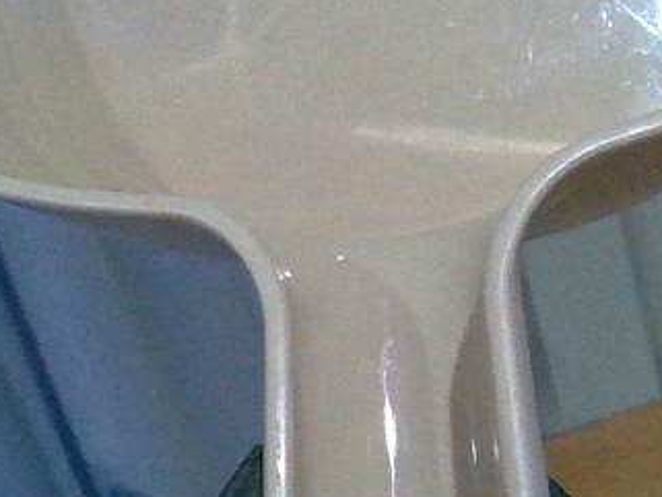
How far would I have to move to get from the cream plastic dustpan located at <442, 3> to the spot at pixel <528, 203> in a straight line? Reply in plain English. Straight-line distance, the cream plastic dustpan located at <442, 3> to the spot at pixel <528, 203>: 9.8 cm.
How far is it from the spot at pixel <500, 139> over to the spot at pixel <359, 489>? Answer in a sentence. Going straight from the spot at pixel <500, 139> to the spot at pixel <359, 489> covers 9.5 cm.
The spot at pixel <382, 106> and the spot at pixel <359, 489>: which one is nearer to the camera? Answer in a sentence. Comparing how far the spot at pixel <382, 106> and the spot at pixel <359, 489> are from the camera, the nearer is the spot at pixel <359, 489>.
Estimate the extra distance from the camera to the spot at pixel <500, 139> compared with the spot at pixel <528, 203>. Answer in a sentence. Relative to the camera, the spot at pixel <500, 139> is deeper than the spot at pixel <528, 203> by 7.4 cm.
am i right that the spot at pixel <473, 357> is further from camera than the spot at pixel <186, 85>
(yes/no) No
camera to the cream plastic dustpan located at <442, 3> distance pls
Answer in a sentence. The cream plastic dustpan located at <442, 3> has a depth from the camera of 17.7 cm.
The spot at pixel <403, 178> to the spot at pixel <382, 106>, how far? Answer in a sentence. The spot at pixel <403, 178> and the spot at pixel <382, 106> sit about 1.8 cm from each other.
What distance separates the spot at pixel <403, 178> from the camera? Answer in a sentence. The spot at pixel <403, 178> appears at a camera distance of 16.5 cm.
